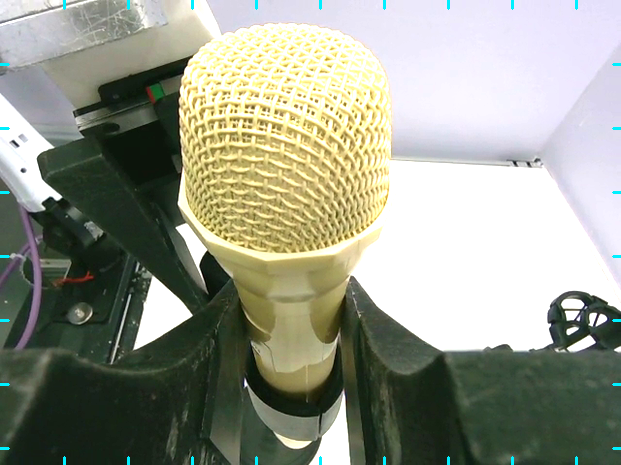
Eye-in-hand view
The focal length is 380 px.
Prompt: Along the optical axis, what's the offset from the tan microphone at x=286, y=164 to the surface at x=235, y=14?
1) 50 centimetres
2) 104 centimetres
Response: 1

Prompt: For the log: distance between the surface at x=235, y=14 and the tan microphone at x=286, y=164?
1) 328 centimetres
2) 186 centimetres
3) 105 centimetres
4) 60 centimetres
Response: 4

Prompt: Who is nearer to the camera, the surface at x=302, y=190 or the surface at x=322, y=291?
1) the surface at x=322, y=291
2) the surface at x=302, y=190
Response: 2

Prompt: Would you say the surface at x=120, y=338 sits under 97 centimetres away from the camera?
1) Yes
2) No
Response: 1

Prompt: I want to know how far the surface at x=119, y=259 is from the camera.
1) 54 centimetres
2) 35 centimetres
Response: 1

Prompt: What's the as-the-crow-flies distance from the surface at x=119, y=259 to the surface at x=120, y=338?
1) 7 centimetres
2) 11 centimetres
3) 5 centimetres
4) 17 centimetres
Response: 2

